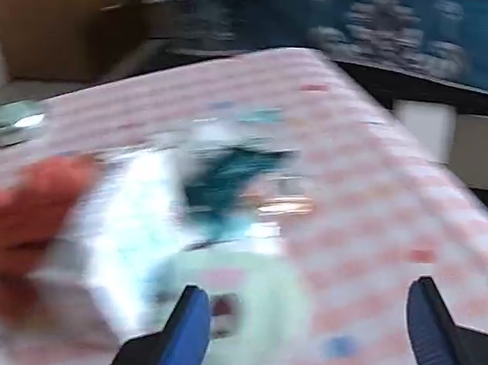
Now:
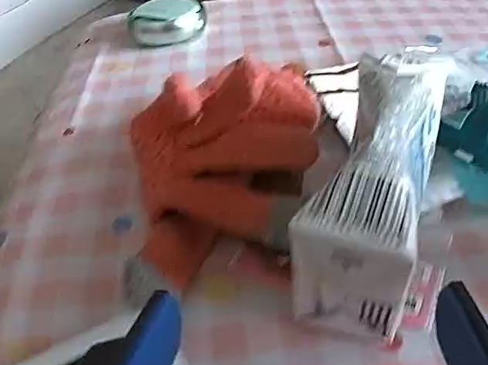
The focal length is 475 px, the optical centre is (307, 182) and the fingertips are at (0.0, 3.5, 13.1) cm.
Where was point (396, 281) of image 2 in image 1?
[97, 304]
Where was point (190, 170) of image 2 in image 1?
[11, 244]
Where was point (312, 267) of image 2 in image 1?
[55, 300]
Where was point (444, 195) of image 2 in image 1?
[193, 239]
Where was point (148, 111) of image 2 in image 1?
out of view
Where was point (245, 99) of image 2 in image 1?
[36, 193]
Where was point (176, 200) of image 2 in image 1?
[2, 265]
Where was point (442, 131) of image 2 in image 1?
[188, 191]
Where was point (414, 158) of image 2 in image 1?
[121, 221]
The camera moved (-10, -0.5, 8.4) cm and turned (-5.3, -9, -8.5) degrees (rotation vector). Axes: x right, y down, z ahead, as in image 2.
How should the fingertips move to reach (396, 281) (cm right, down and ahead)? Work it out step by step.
Match in image 1: (97, 304)
Lens distortion: too large to triangulate
Estimated depth ≈ 14.1 cm
Right of the camera = (x - centre x) × depth / focal length = (396 - 307) × 14.1 / 475 = 2.6 cm
Down from the camera = (y - centre y) × depth / focal length = (281 - 182) × 14.1 / 475 = 2.9 cm
From the fingertips = (right, down, depth) - fingertips = (2.6, 2.9, 14.1) - (0.0, 3.5, 13.1) = (2.6, -0.6, 1.0) cm
Is that point where the fingertips would close? maybe
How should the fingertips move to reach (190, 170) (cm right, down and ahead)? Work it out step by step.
Match in image 1: (11, 244)
Lens distortion: too large to triangulate
Estimated depth ≈ 21.0 cm
Right of the camera = (x - centre x) × depth / focal length = (190 - 307) × 21.0 / 475 = -5.2 cm
Down from the camera = (y - centre y) × depth / focal length = (170 - 182) × 21.0 / 475 = -0.5 cm
From the fingertips = (right, down, depth) - fingertips = (-5.2, -0.5, 21.0) - (0.0, 3.5, 13.1) = (-5.2, -4.0, 7.9) cm
Is that point where the fingertips would close? no
